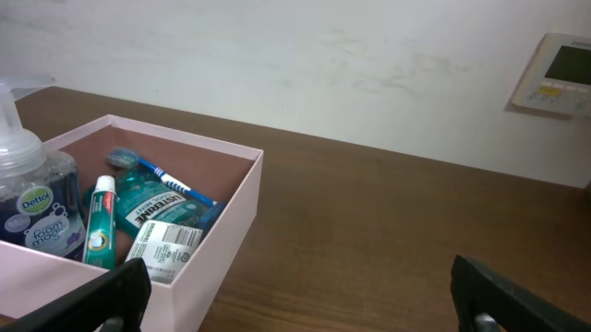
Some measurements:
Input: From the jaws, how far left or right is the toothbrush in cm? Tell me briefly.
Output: Around 20.3 centimetres left.
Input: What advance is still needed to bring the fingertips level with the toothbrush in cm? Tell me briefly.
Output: Looks like 25.3 centimetres.
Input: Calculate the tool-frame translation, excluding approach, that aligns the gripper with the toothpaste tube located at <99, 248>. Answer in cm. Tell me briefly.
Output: Move the gripper 17.2 centimetres left and 10.6 centimetres down.
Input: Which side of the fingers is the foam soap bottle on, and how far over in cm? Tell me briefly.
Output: Estimate: 20.0 centimetres left.
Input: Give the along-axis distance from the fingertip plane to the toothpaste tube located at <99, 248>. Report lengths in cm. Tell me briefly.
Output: Approximately 13.6 centimetres.
